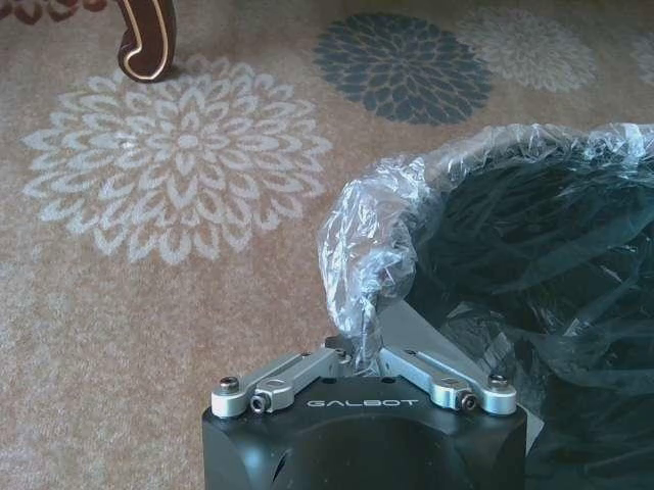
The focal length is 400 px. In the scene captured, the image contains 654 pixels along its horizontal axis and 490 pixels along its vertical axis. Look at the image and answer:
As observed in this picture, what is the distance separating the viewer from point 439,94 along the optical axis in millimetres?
800

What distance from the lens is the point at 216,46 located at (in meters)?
0.777

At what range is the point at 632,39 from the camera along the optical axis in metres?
1.033

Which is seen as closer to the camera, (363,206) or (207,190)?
(363,206)

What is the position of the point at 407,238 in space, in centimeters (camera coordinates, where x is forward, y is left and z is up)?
(16.6, -3.2, 0.5)

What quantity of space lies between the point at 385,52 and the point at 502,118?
27.9 centimetres

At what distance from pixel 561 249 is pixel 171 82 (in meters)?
0.692

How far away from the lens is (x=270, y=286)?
53.0 centimetres

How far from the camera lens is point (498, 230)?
229 millimetres

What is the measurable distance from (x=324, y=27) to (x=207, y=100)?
1.129 feet

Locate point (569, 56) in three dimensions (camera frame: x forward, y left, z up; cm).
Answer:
(94.7, -57.2, 46.2)

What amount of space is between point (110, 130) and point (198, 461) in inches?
20.04

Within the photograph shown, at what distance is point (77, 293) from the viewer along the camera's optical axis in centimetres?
48.8

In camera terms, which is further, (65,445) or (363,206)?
(65,445)

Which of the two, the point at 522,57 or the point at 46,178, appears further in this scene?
the point at 522,57

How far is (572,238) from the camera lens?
0.239 m

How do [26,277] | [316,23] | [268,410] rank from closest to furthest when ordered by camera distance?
[268,410], [26,277], [316,23]

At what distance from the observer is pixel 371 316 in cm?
16.2

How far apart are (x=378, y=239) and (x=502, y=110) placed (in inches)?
30.13

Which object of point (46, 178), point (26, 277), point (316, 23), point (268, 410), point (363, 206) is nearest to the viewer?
point (268, 410)

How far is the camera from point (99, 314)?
479 mm

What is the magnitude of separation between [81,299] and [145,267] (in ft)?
0.266

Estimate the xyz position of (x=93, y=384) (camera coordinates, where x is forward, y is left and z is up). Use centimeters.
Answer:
(43.8, 25.9, -14.7)
